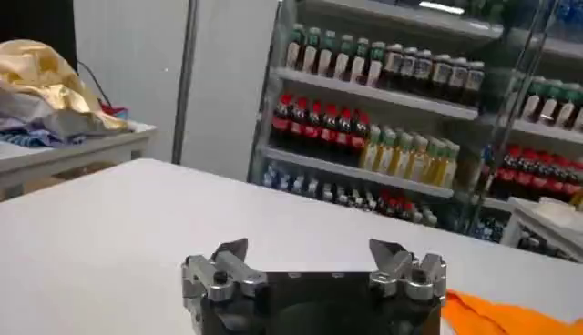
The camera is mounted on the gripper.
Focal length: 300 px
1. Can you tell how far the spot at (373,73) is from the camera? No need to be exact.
about 1.3 m
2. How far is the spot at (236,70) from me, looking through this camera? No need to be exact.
about 1.9 m
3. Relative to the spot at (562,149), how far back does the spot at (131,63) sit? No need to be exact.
about 0.4 m
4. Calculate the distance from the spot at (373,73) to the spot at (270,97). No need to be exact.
about 0.5 m
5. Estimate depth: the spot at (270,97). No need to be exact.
about 1.3 m
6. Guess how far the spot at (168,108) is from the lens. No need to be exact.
about 2.0 m
